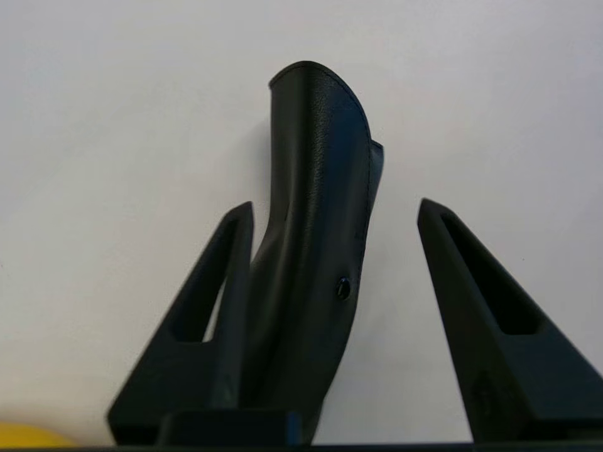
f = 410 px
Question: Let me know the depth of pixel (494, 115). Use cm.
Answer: About 25.5 centimeters.

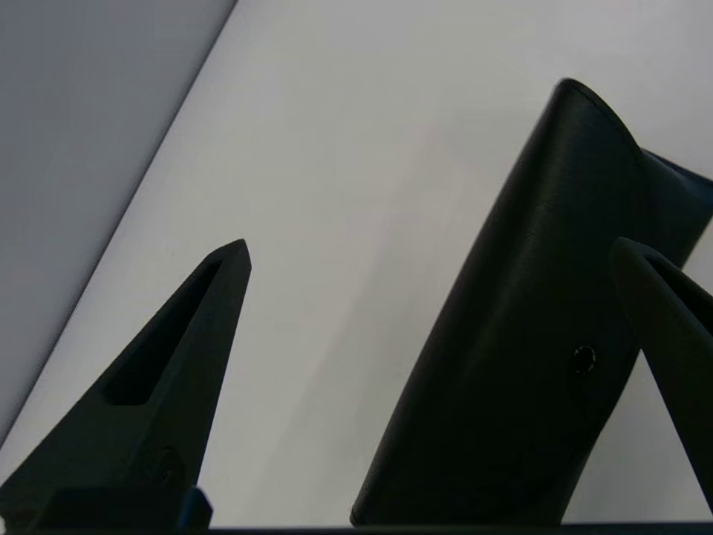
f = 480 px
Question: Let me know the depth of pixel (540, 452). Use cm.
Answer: About 15.6 centimeters.

